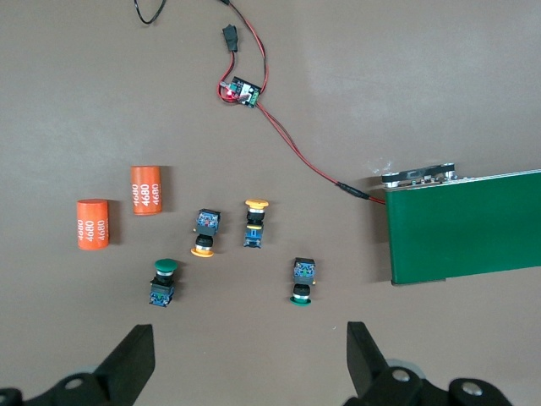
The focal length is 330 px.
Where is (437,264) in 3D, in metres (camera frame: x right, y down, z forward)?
(0.256, 0.090, 0.507)

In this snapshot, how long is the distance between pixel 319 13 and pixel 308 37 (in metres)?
0.041

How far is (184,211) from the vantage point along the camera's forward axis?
1.891ft

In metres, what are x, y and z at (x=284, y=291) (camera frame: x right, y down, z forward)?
(0.021, 0.154, 0.596)

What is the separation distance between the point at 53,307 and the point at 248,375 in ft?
1.275

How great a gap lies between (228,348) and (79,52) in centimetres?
57.6

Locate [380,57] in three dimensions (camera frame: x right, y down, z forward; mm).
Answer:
(173, -241, 524)

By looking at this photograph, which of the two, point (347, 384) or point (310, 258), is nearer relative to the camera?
point (310, 258)

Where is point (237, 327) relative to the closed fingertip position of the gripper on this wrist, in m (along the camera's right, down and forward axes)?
(-0.055, 0.163, 0.445)

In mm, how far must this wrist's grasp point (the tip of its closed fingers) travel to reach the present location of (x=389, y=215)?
391

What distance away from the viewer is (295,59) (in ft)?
1.731

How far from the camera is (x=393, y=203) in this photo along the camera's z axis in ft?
1.629

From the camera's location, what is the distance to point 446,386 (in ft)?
2.028

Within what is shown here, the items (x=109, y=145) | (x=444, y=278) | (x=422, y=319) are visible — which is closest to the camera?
(x=444, y=278)

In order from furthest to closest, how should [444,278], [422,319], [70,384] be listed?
1. [422,319]
2. [444,278]
3. [70,384]

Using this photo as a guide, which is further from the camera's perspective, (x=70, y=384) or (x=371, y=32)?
(x=371, y=32)

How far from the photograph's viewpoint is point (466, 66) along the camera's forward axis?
52.3 cm

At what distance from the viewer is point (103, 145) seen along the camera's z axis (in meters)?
0.558

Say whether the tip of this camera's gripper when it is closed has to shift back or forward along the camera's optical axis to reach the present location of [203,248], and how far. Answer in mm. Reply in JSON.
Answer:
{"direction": "forward", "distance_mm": 390}

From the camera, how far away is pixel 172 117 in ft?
1.797

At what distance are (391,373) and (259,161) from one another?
1.553ft

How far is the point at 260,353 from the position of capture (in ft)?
2.022

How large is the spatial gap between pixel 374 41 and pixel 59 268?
67.6 cm

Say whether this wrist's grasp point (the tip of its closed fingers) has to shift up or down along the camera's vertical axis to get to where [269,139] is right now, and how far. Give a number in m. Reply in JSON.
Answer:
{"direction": "up", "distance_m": 0.174}

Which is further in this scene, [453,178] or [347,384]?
[347,384]

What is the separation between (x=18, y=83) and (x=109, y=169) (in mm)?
200

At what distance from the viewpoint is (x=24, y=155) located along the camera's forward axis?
0.562m
